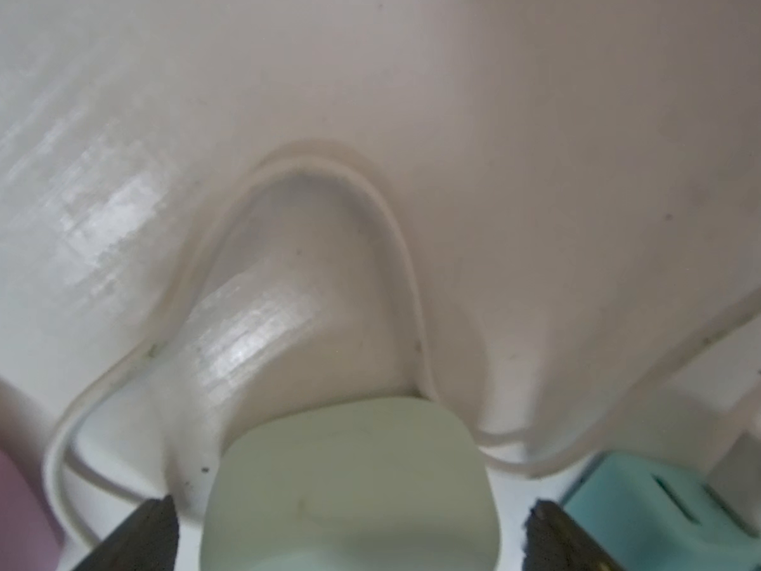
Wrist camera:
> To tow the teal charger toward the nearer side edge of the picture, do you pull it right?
yes
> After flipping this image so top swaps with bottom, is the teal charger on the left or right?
right
